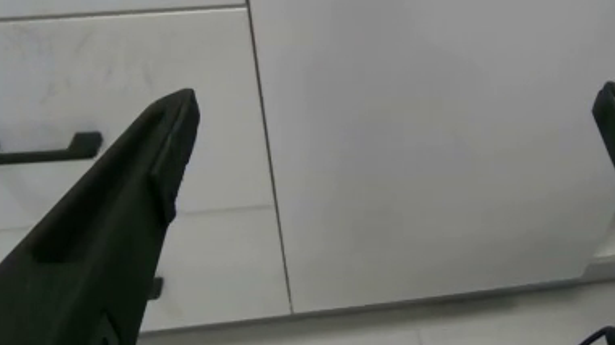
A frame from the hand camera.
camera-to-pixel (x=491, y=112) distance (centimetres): 47
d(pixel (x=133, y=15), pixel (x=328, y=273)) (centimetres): 37
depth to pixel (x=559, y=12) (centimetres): 40
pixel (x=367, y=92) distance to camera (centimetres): 44
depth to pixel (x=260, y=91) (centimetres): 44
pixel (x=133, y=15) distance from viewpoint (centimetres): 39
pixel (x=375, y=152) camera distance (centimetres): 49
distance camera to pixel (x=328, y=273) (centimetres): 63
